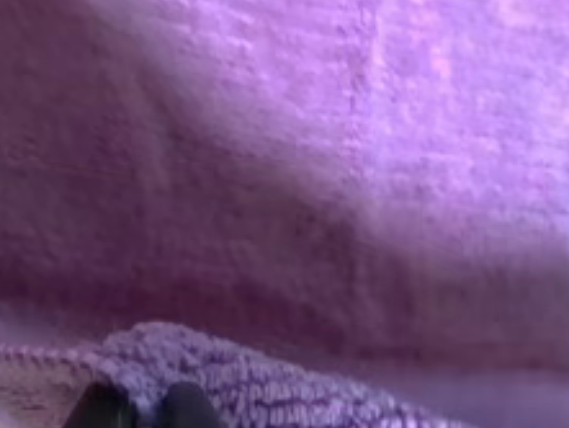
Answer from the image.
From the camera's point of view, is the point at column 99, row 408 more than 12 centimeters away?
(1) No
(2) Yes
(1)
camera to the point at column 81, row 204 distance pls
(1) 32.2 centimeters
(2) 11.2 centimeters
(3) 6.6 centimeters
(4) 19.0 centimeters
(4)
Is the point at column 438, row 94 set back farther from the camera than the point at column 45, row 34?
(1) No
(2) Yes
(2)
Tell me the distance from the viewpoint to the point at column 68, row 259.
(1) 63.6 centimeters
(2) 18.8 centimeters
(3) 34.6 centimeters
(2)
